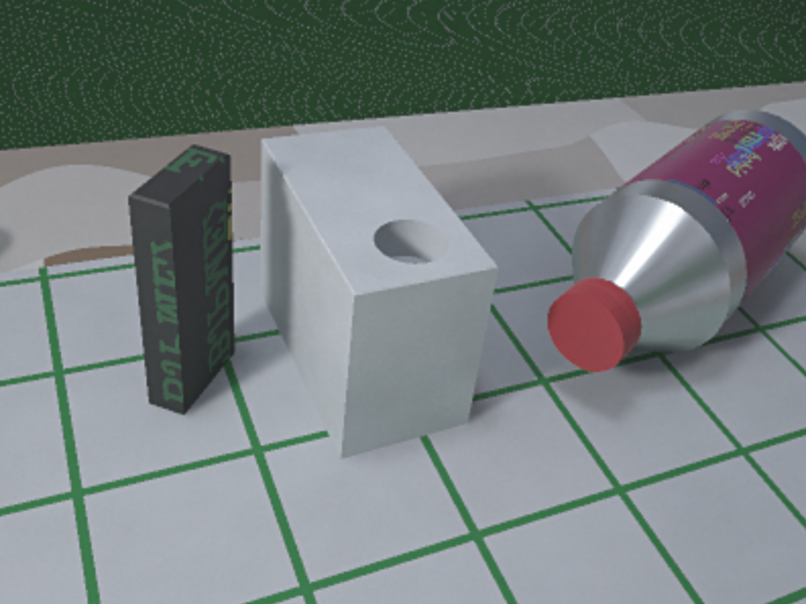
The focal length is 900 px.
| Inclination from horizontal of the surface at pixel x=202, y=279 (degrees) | 90 |
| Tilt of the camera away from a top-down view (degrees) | 51 |
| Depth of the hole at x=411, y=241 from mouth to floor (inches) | 0.6 |
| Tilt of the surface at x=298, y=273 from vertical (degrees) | 0 |
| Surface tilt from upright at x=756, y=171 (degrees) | 68 |
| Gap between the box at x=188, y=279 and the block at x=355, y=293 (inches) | 0.7 |
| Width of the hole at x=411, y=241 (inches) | 0.9 |
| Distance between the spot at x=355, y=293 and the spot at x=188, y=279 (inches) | 2.2 |
